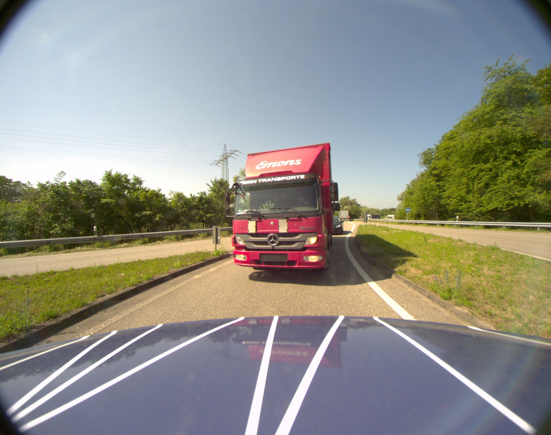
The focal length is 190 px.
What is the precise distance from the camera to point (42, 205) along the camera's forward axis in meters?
14.0

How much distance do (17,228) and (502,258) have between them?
28.1m

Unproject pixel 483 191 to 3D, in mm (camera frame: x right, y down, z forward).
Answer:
(25015, -3375, 23434)

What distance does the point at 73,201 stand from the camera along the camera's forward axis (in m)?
15.9

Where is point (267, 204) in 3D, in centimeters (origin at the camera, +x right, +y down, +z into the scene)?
(-26, -42, 550)

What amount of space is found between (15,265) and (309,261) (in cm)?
1245

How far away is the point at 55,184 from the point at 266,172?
61.4ft

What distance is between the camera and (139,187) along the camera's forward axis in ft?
55.6

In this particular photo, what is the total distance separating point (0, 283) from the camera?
16.6 feet

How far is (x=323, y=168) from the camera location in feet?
16.5

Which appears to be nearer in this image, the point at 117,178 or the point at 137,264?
the point at 137,264

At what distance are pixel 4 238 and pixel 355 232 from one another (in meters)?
28.0

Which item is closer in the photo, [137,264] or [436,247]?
[137,264]

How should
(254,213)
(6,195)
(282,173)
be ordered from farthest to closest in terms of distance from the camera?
(6,195), (254,213), (282,173)

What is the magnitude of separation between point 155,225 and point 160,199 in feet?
16.1

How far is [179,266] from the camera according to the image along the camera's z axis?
614 cm

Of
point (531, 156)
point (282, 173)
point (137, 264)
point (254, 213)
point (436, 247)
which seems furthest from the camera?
point (531, 156)

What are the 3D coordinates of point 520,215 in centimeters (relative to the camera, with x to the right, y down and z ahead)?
(3197, -49, 2534)

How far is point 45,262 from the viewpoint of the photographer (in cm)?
853

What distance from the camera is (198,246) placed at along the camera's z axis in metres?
11.9

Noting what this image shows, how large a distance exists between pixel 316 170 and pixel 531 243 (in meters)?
12.4

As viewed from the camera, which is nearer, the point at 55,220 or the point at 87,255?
the point at 87,255

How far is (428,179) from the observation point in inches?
1473
